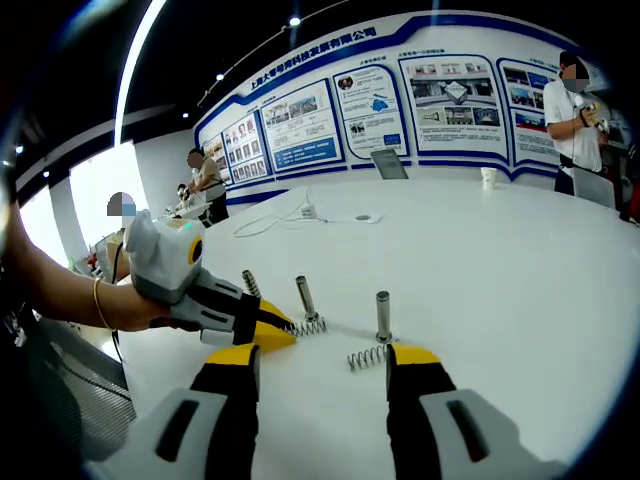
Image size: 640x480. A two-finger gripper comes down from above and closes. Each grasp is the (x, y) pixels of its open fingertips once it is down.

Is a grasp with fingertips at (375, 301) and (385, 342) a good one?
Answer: Yes

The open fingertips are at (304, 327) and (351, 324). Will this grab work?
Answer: No

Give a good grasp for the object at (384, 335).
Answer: [[370, 306], [399, 332]]

